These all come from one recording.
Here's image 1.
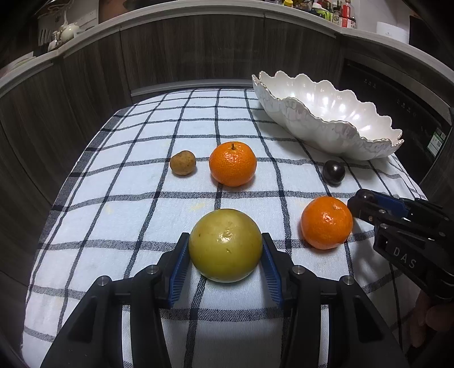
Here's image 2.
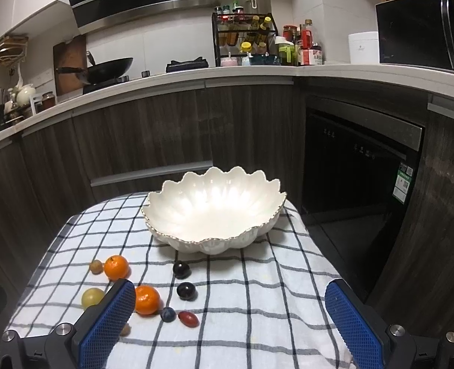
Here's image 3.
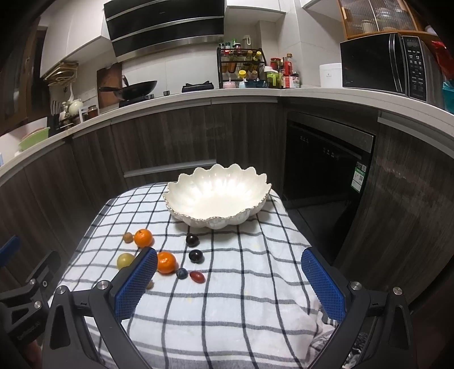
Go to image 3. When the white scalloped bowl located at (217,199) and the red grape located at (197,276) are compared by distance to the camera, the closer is the red grape.
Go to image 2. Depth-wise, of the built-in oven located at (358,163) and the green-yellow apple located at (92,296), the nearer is the green-yellow apple.
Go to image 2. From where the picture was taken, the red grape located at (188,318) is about 264mm away.
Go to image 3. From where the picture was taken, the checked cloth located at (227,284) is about 280mm away.
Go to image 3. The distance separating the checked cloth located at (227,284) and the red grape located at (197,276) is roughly 55mm.
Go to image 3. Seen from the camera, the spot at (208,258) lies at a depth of 338mm.
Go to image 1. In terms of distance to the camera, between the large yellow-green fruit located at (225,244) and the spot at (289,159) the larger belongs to the spot at (289,159).
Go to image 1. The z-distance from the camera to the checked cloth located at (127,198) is 157mm.
